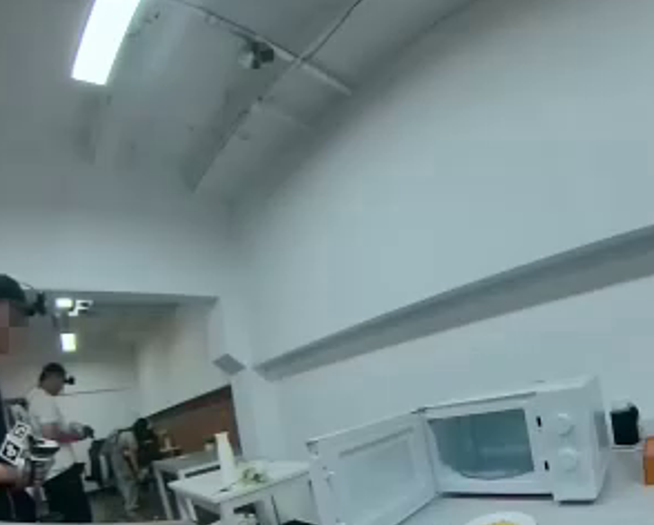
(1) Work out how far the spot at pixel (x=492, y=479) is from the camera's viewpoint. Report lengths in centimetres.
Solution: 62.5 centimetres
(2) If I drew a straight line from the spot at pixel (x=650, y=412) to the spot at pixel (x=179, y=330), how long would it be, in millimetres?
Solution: 4874 millimetres
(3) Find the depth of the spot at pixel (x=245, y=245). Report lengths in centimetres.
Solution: 313.5 centimetres
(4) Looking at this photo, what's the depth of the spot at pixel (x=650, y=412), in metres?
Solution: 0.794 metres
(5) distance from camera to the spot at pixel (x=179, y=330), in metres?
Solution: 4.478 metres
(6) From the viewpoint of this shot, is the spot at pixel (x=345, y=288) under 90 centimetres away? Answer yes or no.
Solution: no
